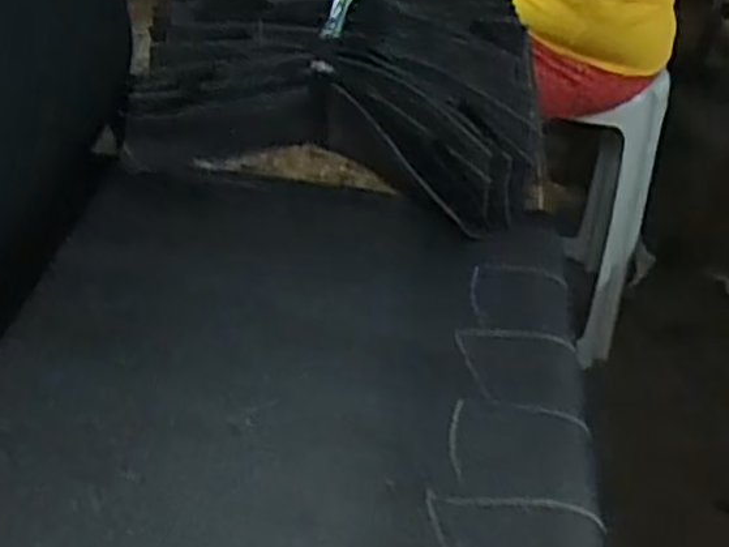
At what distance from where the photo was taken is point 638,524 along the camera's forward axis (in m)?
1.467

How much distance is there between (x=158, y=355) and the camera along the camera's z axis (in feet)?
1.952

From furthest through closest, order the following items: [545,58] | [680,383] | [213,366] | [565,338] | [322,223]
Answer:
[680,383] > [545,58] > [322,223] > [565,338] > [213,366]

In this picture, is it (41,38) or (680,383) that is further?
(680,383)

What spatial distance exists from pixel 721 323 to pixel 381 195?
1.289 metres

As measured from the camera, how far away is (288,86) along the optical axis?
761 millimetres

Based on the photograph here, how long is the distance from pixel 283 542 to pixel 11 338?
23.8cm

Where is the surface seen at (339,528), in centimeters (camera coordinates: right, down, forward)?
(-1.4, 14.6, 50.7)

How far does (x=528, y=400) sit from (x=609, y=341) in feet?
3.718

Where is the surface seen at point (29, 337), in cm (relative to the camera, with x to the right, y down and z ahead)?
(-22.7, 4.3, 59.0)

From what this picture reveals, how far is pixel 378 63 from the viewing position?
74.3 cm

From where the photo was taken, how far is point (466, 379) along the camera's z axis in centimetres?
60.2

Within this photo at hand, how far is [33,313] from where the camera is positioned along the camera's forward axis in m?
0.605

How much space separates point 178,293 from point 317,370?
12.2cm

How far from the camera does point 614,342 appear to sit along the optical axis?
5.649ft

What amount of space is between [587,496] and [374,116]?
356mm

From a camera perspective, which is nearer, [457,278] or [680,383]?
[457,278]

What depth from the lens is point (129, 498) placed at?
0.506 metres

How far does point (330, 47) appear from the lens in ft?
2.447

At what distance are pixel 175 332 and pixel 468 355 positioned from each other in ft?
0.680

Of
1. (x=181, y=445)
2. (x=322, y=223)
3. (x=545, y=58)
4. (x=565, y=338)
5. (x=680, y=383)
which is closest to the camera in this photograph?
(x=181, y=445)

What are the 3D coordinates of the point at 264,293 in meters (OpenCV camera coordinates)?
(-0.075, 0.015, 0.654)

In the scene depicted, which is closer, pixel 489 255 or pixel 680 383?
pixel 489 255
